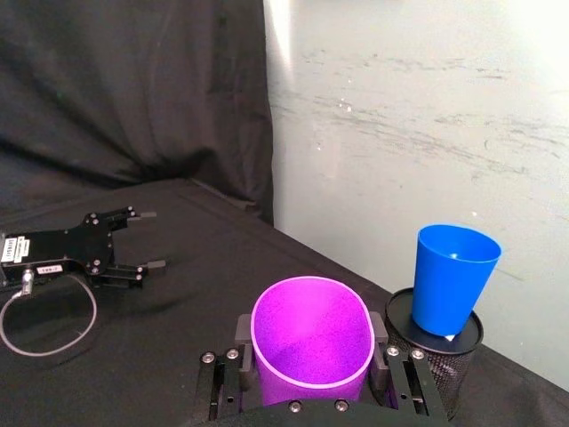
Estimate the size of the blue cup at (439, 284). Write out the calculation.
True size ≈ 9.5 cm
Edge pixels: (419, 325), (467, 228)
Size in pixels = √((467 - 419)² + (325 - 228)²) = 108 px
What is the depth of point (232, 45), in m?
0.74
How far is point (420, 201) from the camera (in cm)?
71.9
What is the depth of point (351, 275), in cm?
53.2
